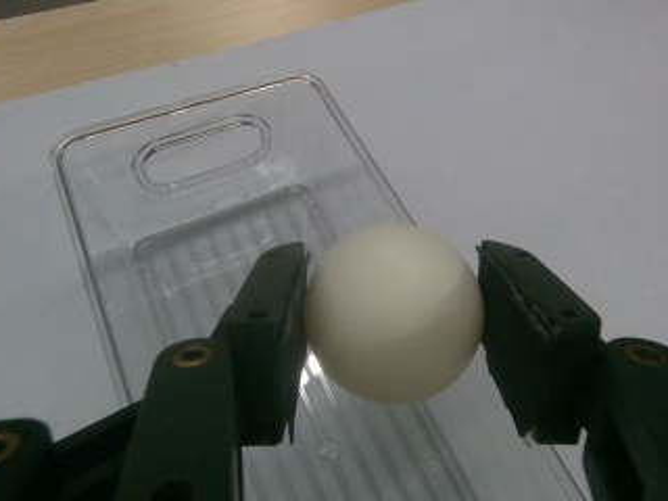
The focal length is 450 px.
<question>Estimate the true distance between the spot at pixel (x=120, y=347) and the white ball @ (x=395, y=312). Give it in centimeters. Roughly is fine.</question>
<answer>Approx. 16cm.</answer>
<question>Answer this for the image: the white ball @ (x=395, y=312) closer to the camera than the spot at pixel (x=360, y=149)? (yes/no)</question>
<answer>Yes.</answer>
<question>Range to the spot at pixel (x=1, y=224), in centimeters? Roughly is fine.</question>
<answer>Approx. 22cm.</answer>
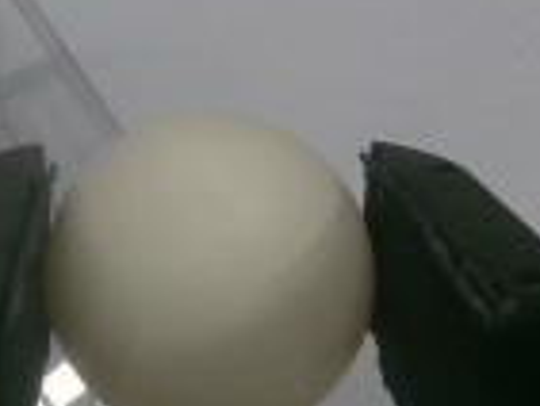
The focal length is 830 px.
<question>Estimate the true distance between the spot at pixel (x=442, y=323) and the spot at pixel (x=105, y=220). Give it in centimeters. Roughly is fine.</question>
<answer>Approx. 3cm.</answer>
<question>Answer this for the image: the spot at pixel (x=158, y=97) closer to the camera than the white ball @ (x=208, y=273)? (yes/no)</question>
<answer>No.</answer>
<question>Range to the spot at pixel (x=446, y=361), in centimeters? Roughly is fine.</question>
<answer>Approx. 8cm.</answer>
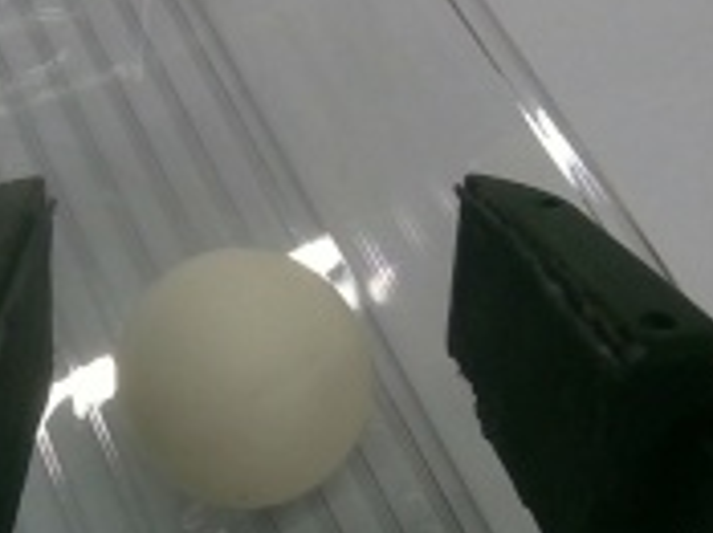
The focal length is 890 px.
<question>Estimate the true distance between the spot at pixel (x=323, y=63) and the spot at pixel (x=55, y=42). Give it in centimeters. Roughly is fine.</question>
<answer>Approx. 6cm.</answer>
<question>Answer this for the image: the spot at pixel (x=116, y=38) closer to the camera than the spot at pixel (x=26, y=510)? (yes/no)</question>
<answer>No.</answer>
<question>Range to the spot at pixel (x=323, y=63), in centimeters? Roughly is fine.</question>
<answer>Approx. 19cm.</answer>
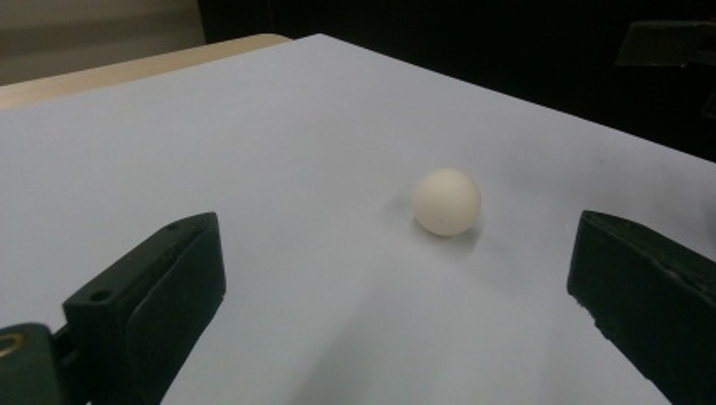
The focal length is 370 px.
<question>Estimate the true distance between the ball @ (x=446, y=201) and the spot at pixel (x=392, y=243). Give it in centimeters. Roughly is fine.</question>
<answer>Approx. 4cm.</answer>
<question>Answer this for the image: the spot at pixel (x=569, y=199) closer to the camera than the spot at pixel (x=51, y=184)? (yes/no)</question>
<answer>No.</answer>
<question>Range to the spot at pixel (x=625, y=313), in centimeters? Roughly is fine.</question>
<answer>Approx. 7cm.</answer>
